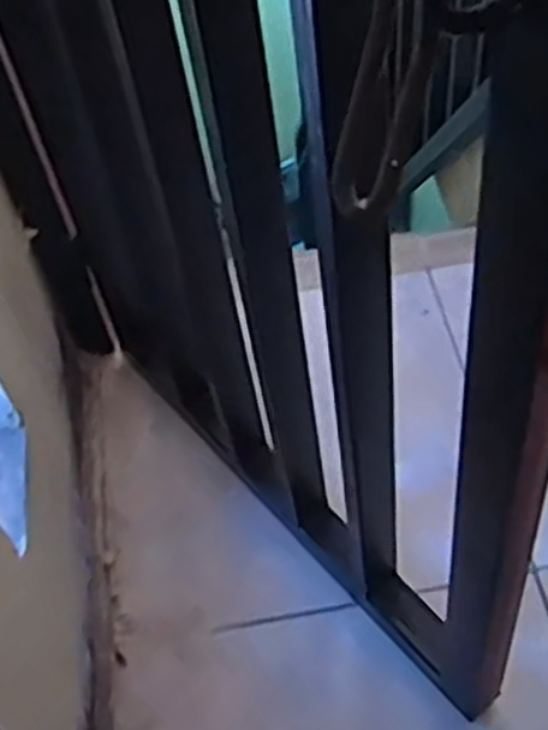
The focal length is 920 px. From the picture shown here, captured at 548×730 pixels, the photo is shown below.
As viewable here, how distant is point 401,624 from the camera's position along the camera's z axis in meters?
0.798

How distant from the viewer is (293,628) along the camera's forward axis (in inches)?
34.43

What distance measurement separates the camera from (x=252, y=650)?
2.810ft

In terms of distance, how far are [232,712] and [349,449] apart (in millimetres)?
327

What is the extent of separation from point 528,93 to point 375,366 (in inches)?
11.59

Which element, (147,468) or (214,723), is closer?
(214,723)

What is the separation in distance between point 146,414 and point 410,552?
342 millimetres

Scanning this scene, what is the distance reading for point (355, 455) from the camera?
0.636m

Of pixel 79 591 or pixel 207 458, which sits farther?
pixel 207 458

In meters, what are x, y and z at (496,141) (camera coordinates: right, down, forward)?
(0.078, -0.078, 0.317)

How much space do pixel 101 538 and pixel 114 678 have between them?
145 mm

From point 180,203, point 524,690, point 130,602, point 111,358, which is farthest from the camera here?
point 111,358

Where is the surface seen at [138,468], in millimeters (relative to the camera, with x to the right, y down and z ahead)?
(-143, 110, 978)

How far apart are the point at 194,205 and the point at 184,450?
15.74 inches

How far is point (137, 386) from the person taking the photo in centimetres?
104.0

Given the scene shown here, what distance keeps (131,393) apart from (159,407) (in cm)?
3.9

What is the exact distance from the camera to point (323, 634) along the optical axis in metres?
0.873

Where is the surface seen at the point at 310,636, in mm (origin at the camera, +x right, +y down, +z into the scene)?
(35, 258, 871)

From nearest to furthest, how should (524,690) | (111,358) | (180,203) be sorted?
1. (180,203)
2. (524,690)
3. (111,358)

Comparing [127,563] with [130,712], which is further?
[127,563]

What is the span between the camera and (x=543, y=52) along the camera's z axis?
10.66 inches

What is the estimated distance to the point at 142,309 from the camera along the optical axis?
3.119 ft

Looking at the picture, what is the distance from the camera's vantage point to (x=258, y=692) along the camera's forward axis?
836mm
